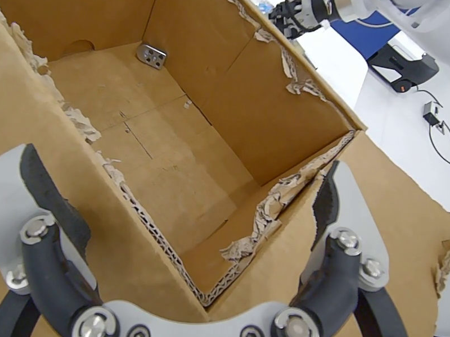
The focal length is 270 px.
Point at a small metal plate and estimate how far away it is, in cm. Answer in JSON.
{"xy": [152, 57], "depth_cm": 40.6}
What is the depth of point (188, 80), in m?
0.403
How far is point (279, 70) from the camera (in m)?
0.318
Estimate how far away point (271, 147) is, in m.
0.357
